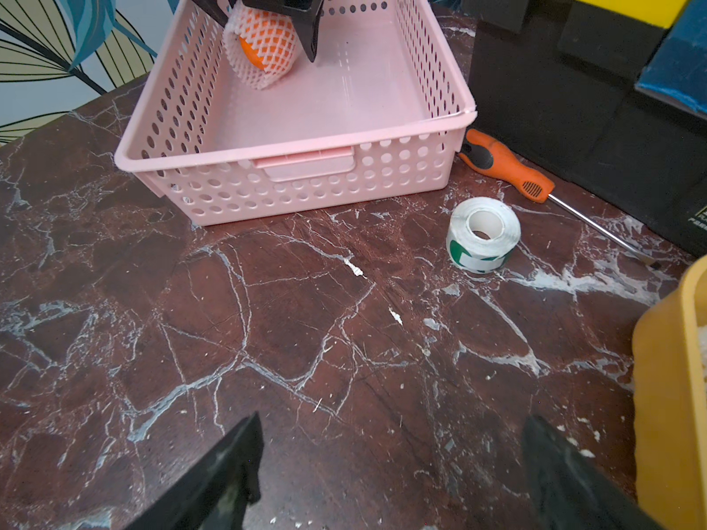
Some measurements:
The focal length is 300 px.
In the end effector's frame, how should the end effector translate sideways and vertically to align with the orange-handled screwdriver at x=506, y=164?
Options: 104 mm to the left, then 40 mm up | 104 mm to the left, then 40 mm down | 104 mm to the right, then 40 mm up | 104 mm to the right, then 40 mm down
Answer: 104 mm to the right, then 40 mm up
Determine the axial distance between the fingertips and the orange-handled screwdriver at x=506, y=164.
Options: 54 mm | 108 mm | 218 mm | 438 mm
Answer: 218 mm
